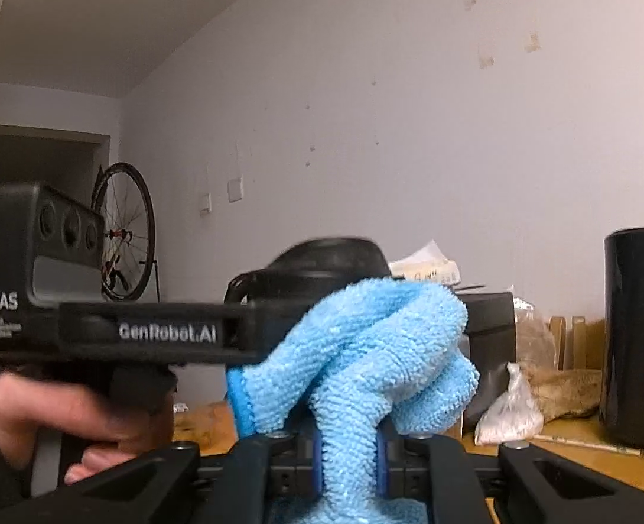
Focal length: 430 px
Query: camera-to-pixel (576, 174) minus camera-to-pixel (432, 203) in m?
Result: -0.3m
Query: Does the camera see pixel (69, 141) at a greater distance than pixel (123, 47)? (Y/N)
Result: Y
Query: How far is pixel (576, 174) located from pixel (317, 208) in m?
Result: 0.8m
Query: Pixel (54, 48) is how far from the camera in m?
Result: 1.9m
